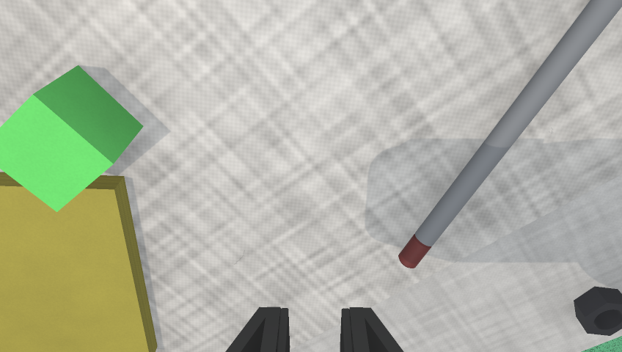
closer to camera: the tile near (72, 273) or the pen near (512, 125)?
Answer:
the pen
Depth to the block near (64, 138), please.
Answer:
13.4 centimeters
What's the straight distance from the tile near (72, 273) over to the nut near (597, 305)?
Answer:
22.3 centimeters
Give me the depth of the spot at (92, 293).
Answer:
19.0 centimeters
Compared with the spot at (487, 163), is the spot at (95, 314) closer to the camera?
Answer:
no
